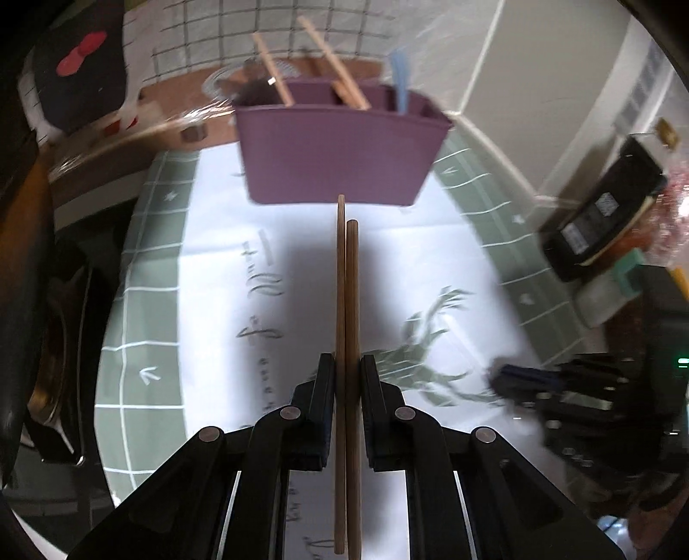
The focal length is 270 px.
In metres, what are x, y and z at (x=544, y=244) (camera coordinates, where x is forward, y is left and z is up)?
(0.276, -0.266, 0.062)

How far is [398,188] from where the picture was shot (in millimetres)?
247

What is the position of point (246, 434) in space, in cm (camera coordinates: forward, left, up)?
(7.5, 3.3, -4.8)

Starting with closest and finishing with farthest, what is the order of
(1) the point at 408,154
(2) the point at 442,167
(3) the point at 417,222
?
1. (1) the point at 408,154
2. (3) the point at 417,222
3. (2) the point at 442,167

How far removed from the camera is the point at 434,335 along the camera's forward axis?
0.205 m

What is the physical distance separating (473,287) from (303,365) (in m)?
0.172

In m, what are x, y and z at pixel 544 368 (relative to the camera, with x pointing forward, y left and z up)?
(0.196, -0.193, -0.076)

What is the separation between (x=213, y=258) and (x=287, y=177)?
9.8 cm

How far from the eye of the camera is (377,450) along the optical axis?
6.8 centimetres

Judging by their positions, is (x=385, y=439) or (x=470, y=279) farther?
(x=470, y=279)

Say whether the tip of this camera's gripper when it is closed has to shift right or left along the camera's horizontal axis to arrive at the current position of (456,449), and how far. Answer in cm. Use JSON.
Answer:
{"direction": "right", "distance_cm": 3.3}

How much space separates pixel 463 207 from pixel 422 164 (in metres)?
0.101

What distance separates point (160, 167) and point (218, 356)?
0.252 metres

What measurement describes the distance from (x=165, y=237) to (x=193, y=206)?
4.8 cm

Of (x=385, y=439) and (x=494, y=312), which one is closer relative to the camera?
(x=385, y=439)

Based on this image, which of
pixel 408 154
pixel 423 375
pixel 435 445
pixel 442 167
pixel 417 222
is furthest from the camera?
pixel 442 167

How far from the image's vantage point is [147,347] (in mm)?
152

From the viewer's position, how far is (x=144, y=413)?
128 mm

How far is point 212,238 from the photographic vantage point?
0.711 ft

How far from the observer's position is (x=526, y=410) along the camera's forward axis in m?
0.173

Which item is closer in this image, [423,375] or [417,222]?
[423,375]

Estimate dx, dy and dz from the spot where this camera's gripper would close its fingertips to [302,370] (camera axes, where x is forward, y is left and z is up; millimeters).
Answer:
(48, 30, -21)

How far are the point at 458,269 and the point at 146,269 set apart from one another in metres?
0.289

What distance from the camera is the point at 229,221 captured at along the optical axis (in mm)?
229

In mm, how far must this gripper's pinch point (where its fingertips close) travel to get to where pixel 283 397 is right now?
68

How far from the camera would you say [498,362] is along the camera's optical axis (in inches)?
7.78

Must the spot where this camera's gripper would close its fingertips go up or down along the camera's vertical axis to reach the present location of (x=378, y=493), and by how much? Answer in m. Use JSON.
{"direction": "down", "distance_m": 0.100}
